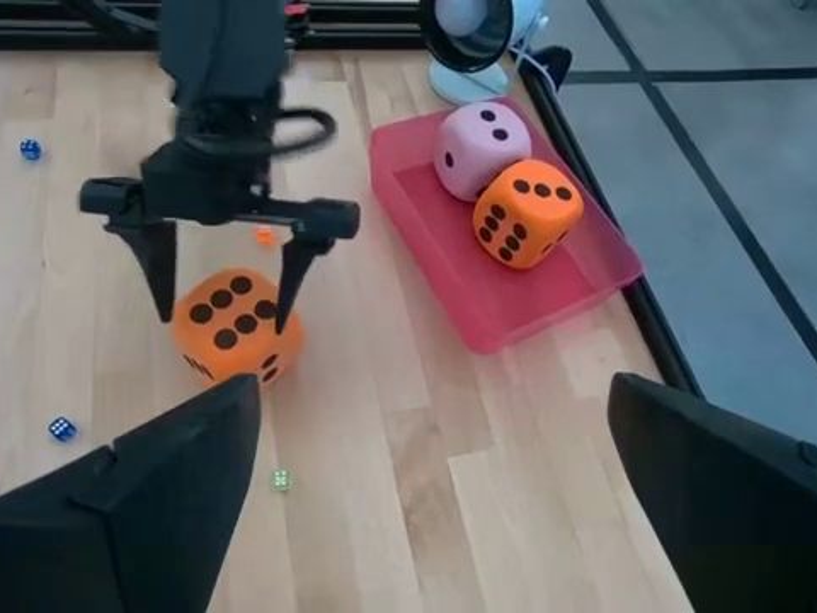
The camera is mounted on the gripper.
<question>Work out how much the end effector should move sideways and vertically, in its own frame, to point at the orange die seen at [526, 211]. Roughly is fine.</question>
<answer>Right 115 mm, down 44 mm</answer>
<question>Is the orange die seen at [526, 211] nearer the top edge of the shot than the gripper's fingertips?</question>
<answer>Yes</answer>
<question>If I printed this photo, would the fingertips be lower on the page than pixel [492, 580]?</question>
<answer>No</answer>
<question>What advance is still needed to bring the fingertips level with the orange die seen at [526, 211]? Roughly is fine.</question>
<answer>Approx. 417 mm</answer>
